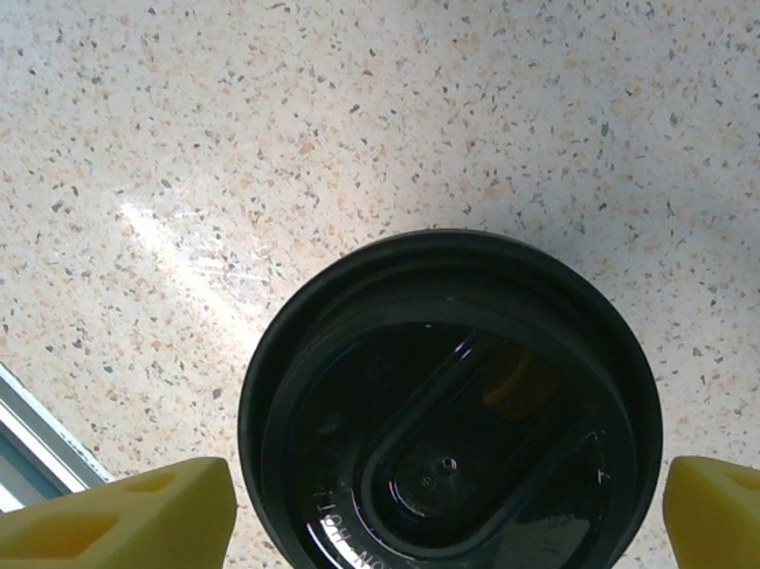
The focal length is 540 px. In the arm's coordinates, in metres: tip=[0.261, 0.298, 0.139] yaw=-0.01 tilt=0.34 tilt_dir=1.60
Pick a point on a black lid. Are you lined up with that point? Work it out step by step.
Black lid: pixel (448, 432)
Where the gripper would land: (448, 458)
Gap right in the image ~ 0.000 m
Gap up in the image ~ 0.006 m
Image right, in the arm's axes = (cos(yaw), sin(yaw)) = (cos(-0.01), sin(-0.01)) = (1.000, -0.010)
Image up, in the arm's axes = (-sin(yaw), cos(yaw)) = (0.010, 1.000)
Move = gap right * image right + gap up * image up = 0.000 * (1.000, -0.010) + 0.006 * (0.010, 1.000) = (0.000, 0.006) m
New position = tip + move = (0.261, 0.298) + (0.000, 0.006) = (0.261, 0.304) m
Length of the move = sqrt(0.000**2 + 0.006**2) = 0.006 m
Lined up (within 0.02 m)? 0.006 < 0.02, so yes
